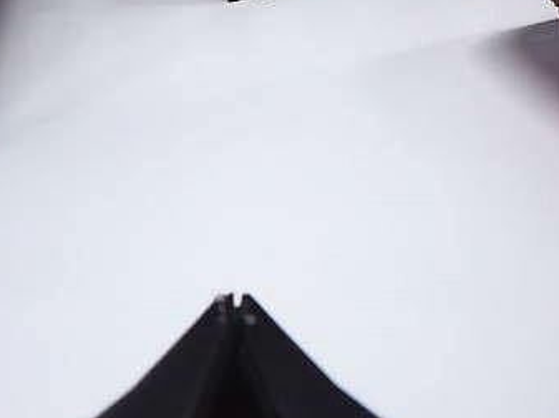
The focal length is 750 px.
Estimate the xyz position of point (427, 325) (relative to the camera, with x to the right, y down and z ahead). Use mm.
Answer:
(52, 42, 275)

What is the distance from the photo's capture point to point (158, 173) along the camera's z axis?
37.5cm

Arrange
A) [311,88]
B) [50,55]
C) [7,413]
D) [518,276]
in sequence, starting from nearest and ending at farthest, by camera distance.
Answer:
[7,413]
[518,276]
[311,88]
[50,55]

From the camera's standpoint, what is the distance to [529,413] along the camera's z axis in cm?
24.4

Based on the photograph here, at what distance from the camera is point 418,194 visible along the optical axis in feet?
1.11

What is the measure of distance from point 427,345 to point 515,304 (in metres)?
0.04

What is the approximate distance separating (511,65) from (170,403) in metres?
0.38

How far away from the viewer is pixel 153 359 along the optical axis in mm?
276

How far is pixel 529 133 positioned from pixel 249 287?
0.16 metres

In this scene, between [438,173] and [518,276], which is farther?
[438,173]

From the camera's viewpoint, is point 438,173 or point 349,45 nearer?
point 438,173

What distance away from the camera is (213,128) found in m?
0.40

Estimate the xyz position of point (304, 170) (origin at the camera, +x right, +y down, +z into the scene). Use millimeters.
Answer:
(12, -19, 363)

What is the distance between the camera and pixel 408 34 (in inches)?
18.55

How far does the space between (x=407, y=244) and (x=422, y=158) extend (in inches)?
2.52

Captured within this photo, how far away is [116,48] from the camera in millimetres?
507

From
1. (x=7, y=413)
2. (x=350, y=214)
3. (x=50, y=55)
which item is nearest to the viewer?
(x=7, y=413)

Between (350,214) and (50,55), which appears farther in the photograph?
(50,55)

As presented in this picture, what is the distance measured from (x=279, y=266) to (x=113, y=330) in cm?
7.1

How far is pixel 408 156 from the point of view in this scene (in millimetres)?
362

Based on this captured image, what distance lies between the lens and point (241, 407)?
0.364 feet

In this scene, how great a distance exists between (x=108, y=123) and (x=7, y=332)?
0.16m

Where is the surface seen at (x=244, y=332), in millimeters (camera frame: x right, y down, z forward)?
(-5, 18, 113)
